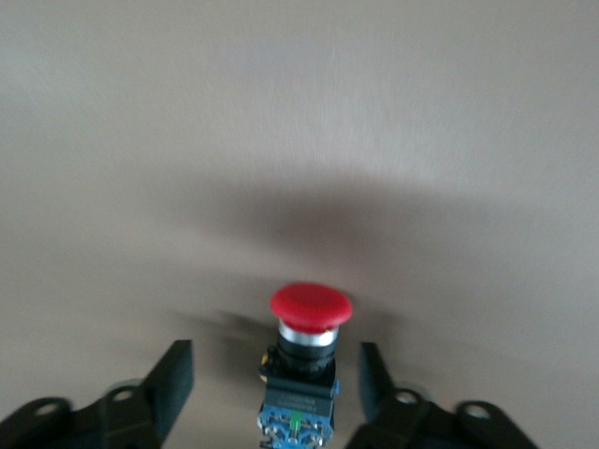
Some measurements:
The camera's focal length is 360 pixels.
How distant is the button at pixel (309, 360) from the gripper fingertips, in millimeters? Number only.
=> 15
